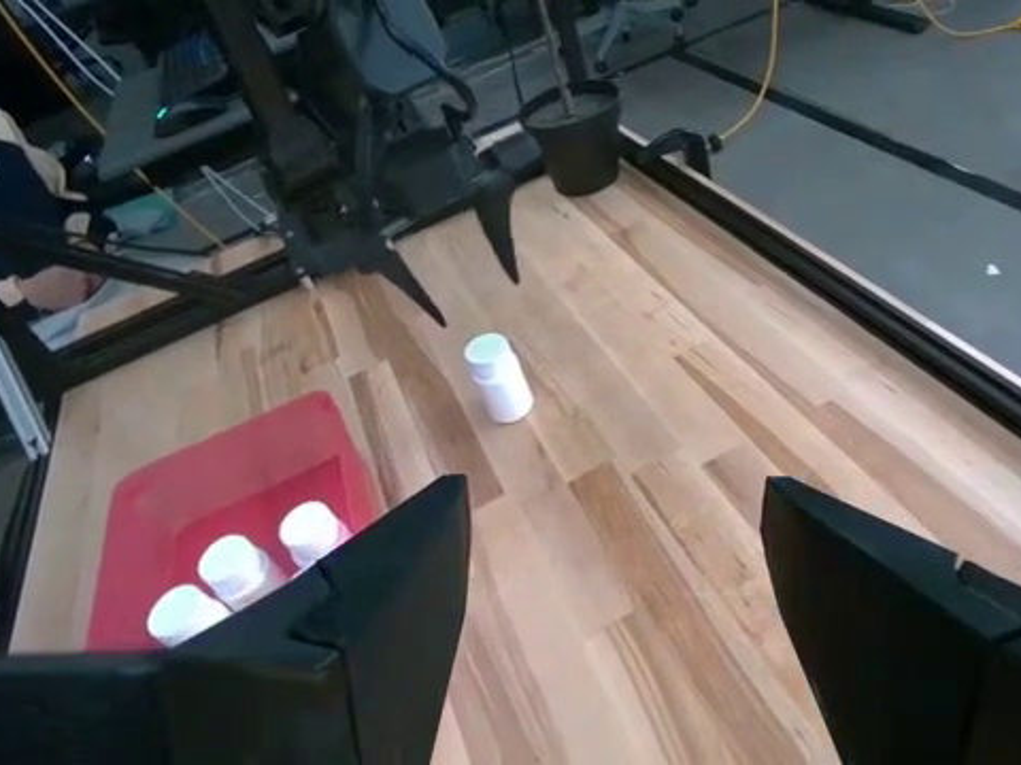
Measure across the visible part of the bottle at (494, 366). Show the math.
Actual span ~ 7.9 cm
Endpoints: (481, 334), (516, 421)
Span in the image = sqrt((516 - 481)**2 + (421 - 334)**2) = 94 px
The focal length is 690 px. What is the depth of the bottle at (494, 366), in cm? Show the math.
Depth = focal length * actual span / span in the image = 690 * 7.9 / 94 = 58.0 cm
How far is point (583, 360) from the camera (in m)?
0.619
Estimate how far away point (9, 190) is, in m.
1.507
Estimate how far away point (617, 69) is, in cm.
328.1
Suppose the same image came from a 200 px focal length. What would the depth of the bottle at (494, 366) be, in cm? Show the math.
Depth = focal length * actual span / span in the image = 200 * 7.9 / 94 = 16.8 cm
